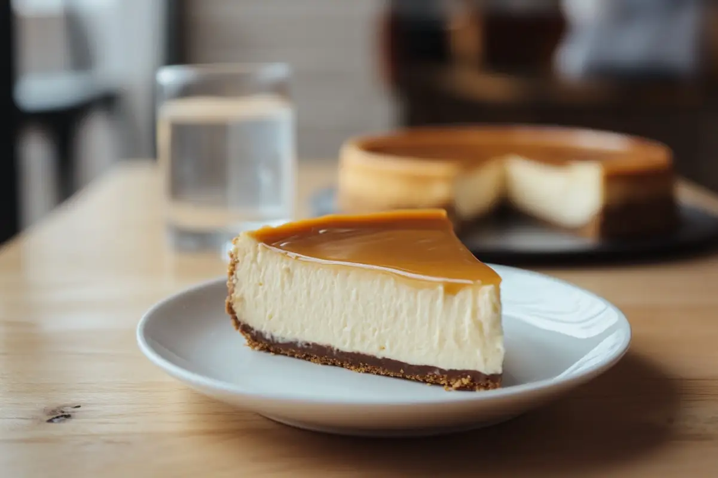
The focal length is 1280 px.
need width of the glass of water at pixel (224, 150)
[centimetres]

8 cm

What depth would a depth sensor at the camera report for the glass of water at pixel (224, 150) in centimetres?

78 cm

